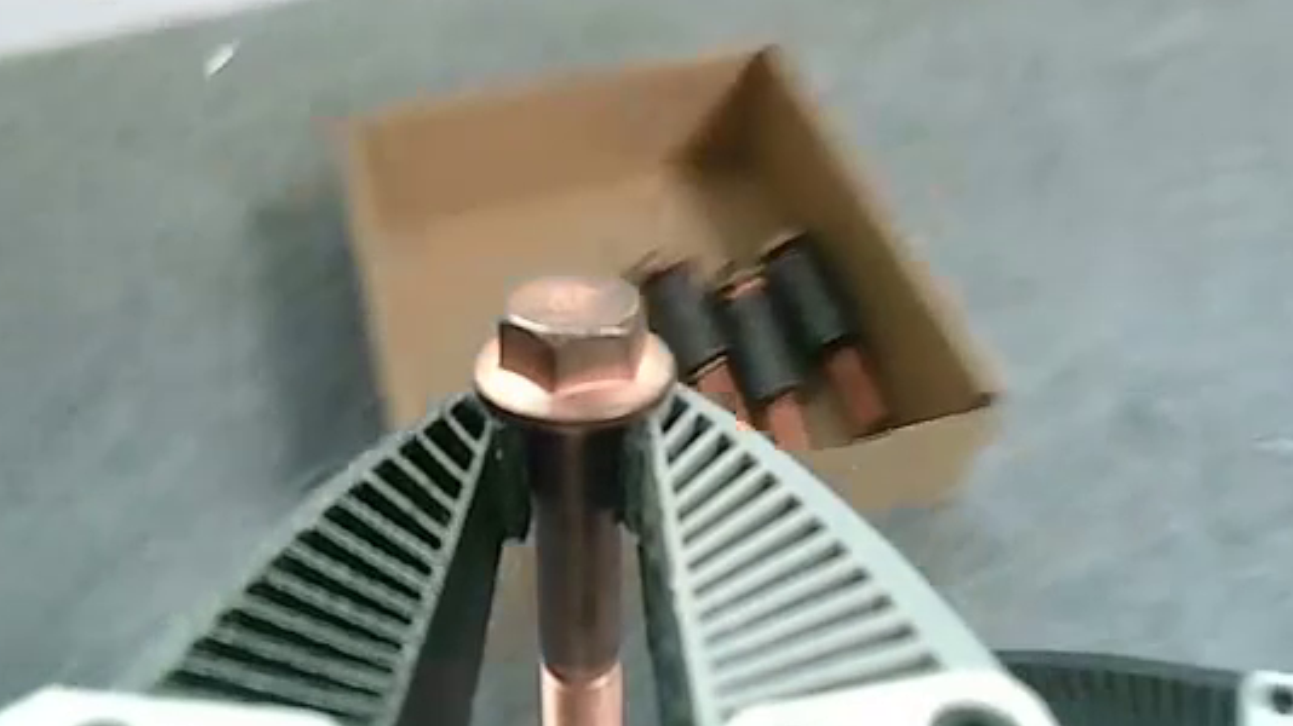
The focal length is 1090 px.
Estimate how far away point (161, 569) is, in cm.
29.5
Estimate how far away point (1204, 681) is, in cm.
16.6
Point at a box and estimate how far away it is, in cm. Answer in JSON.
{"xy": [577, 175], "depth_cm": 38.7}
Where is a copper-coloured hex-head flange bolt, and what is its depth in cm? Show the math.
Position in the image: (814, 308)
Edges: (797, 350), (855, 321)
Apparent size = √((855 − 797)² + (350 − 321)²) = 65 px
Actual size ≈ 2.0 cm
Distance from the camera = focal length × actual size ÷ apparent size = 1090 × 2.0 ÷ 65 = 33.5 cm
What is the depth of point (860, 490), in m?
0.292
